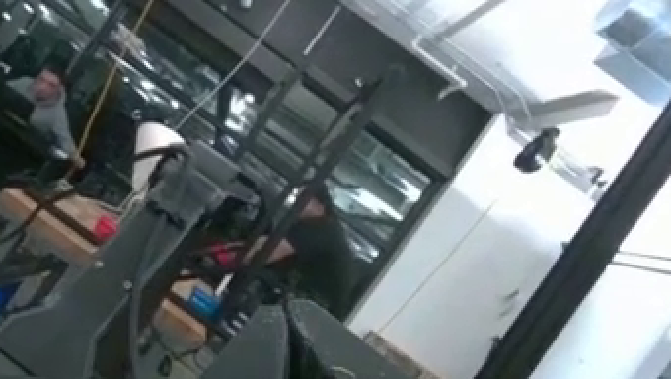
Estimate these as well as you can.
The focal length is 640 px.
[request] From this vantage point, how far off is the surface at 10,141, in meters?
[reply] Looks like 3.731 meters.
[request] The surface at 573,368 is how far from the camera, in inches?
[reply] 151.7 inches from the camera.
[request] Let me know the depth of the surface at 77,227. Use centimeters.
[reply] Somewhere near 193.5 centimeters.
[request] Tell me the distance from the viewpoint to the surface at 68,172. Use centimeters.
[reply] Maybe 363.7 centimeters.
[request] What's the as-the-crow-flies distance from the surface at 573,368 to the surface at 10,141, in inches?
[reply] 142.2 inches
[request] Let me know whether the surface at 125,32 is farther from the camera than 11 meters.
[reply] no
